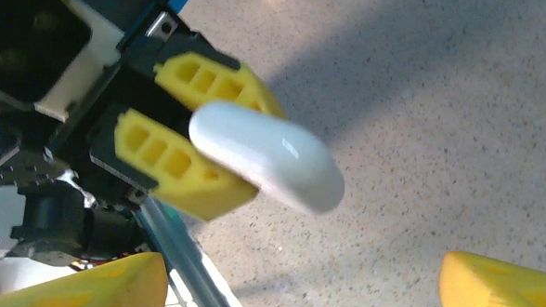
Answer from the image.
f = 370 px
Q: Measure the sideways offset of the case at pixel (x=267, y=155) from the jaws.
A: left: 1.1 cm
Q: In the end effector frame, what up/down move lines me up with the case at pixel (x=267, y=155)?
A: up: 1.6 cm
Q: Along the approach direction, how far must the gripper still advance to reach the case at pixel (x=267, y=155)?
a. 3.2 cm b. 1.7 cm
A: a
